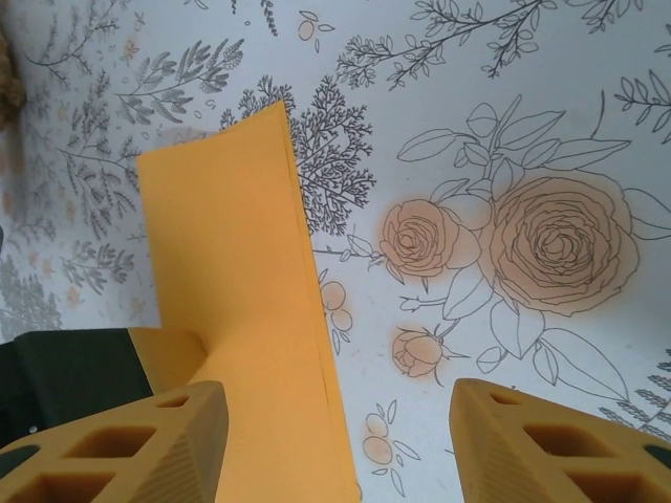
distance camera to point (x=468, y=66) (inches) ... 4.8
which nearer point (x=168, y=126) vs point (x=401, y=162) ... point (x=401, y=162)
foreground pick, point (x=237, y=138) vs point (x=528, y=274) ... point (x=528, y=274)
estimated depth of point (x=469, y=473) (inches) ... 3.3
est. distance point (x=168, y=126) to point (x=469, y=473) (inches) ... 8.1
